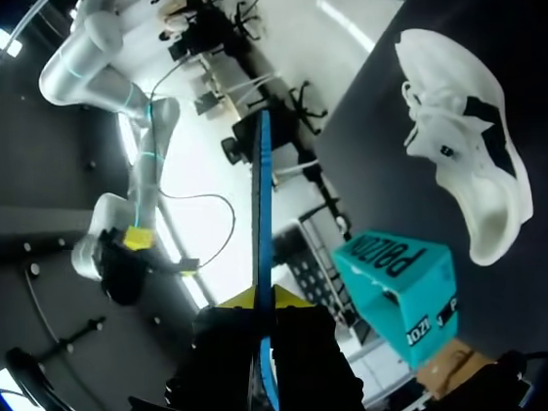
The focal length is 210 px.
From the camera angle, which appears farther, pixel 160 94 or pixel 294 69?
pixel 160 94

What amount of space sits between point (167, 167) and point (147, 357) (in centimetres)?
292.6

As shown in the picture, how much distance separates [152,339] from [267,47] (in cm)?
423.3

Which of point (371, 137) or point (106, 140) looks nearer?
point (371, 137)

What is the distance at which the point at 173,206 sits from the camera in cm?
304.9

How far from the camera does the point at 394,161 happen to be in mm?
380

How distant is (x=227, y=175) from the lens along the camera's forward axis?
308.3cm

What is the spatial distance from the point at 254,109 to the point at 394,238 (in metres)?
1.972

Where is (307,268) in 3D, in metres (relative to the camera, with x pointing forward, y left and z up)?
(2.705, -0.458, -0.865)

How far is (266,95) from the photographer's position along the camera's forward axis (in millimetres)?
3209

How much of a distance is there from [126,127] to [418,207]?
3975mm

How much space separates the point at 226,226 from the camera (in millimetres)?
3070

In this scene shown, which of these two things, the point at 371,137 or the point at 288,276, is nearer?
the point at 371,137

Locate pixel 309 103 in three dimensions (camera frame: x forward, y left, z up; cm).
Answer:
(215.4, -41.2, 116.9)

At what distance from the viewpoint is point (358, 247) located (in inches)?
23.14

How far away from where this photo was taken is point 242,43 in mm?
2520

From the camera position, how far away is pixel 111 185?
268.1cm
